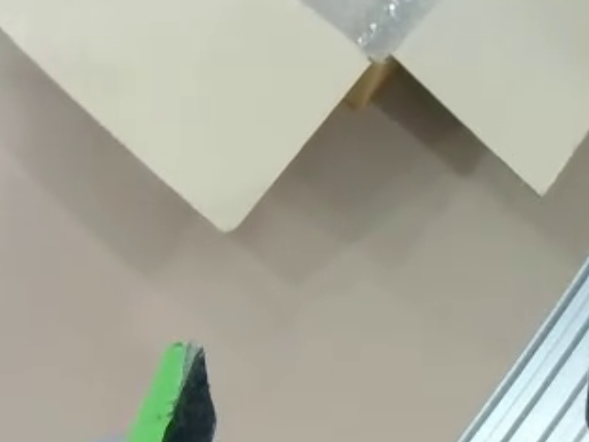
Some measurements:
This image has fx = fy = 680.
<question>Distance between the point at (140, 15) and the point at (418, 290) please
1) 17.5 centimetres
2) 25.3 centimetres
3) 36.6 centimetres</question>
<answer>2</answer>
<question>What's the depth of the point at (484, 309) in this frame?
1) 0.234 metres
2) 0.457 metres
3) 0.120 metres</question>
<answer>2</answer>
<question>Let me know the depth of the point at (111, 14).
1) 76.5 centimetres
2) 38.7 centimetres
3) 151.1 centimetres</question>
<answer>2</answer>
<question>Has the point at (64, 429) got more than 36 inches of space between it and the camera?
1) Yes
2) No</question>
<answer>2</answer>
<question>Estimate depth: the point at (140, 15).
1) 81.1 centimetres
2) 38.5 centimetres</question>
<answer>2</answer>
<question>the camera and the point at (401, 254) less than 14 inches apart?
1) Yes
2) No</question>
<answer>2</answer>
